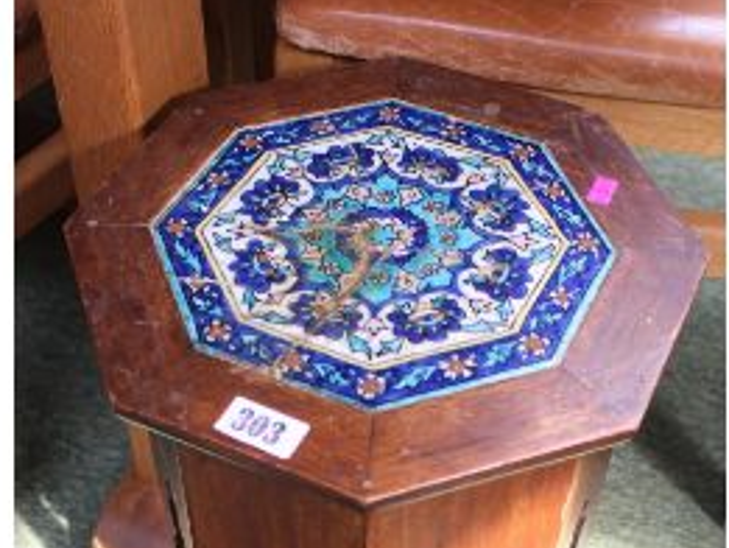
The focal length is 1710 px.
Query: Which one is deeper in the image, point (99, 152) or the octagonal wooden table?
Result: Point (99, 152)
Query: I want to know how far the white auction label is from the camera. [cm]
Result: 82.2 centimetres
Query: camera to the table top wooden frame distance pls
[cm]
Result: 82.1 centimetres
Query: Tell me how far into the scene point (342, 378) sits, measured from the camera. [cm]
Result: 83.5 centimetres
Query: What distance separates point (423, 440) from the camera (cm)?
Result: 81.7 centimetres
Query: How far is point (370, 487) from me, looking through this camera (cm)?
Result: 80.1 centimetres
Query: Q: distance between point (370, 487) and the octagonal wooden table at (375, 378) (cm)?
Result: 6.2 centimetres
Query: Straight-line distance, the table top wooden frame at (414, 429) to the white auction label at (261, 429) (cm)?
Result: 7.4 centimetres
